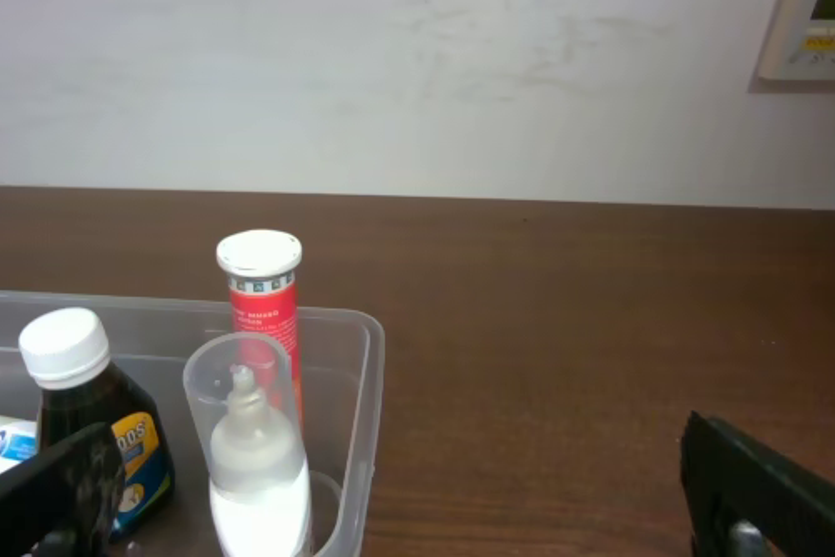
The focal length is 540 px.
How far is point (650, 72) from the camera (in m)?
0.535
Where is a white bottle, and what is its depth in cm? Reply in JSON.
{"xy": [260, 482], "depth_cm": 16.1}
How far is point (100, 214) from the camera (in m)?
0.585
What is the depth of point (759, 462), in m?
0.069
